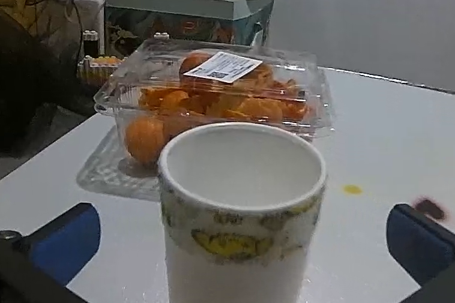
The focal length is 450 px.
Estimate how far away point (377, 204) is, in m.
0.320
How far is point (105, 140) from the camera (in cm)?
37.7
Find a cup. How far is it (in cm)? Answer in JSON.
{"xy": [249, 243], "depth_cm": 15.0}
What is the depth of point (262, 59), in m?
0.395
